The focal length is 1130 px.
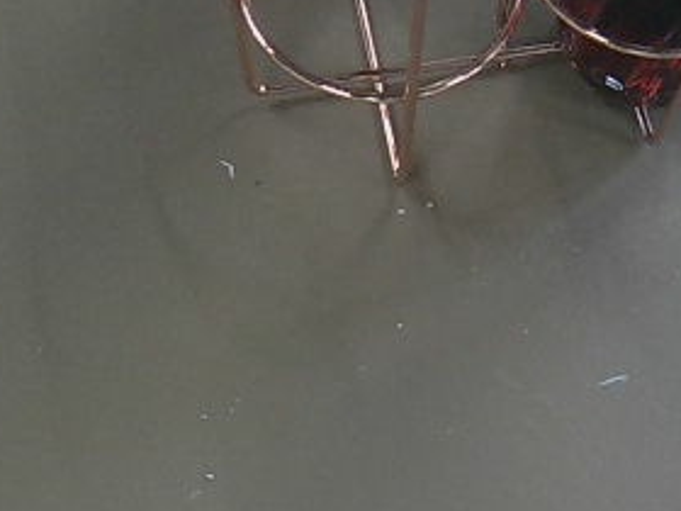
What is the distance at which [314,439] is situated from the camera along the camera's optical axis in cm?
35.2

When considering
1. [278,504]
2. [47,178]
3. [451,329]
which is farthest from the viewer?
[47,178]

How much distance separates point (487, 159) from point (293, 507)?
13.6cm

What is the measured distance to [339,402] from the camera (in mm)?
357

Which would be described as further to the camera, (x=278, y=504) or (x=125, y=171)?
(x=125, y=171)

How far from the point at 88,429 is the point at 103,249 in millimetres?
61

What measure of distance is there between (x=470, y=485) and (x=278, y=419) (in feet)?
0.209

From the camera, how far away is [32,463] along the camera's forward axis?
350mm

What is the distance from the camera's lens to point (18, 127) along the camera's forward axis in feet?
1.303

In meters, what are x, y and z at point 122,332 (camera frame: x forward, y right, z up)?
(0.367, -0.070, -0.025)

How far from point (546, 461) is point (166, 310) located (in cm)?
13.1

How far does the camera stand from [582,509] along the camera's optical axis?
0.341m

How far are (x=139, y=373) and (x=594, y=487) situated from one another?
0.148 metres

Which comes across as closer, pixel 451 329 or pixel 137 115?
pixel 451 329

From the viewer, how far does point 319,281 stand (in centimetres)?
37.3

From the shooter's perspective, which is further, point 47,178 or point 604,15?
point 47,178

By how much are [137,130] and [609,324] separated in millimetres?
173

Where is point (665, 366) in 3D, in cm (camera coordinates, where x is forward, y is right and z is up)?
(36.0, 10.5, -3.6)

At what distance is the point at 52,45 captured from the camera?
0.410 m

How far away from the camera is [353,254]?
0.377 metres

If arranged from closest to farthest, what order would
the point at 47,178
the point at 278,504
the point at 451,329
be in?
the point at 278,504, the point at 451,329, the point at 47,178

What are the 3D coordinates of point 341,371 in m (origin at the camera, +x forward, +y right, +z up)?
(0.361, 0.000, -0.037)

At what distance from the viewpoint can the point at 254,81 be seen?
0.402 m
